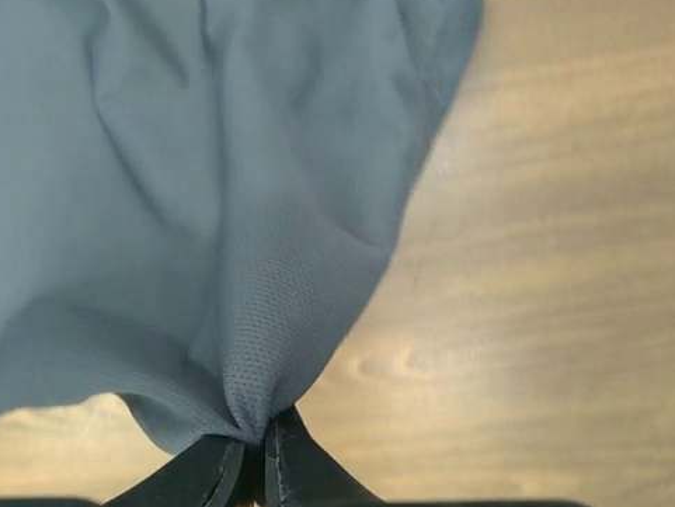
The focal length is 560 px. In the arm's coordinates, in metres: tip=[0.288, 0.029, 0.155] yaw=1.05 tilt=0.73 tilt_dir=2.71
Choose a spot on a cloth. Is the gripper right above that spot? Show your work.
Cloth: at (134, 194)
Where the gripper would land: (295, 331)
Offset right in the image ≈ -0.076 m
Offset up in the image ≈ 0.067 m
Image right, in the arm's axes = (cos(yaw), sin(yaw)) = (cos(1.05), sin(1.05)) = (0.498, 0.867)
Image up, in the arm's axes = (-sin(yaw), cos(yaw)) = (-0.867, 0.498)
Move = offset right × image right + offset up × image up = -0.076 × (0.498, 0.867) + 0.067 × (-0.867, 0.498) = (-0.096, -0.033) m
Goal = tip + move = (0.288, 0.029) + (-0.096, -0.033) = (0.192, -0.004) m
Distance to move = √((-0.096)² + (-0.033)²) = 0.102 m
Lined up (within 0.02 m)? 0.102 ≥ 0.02, so no
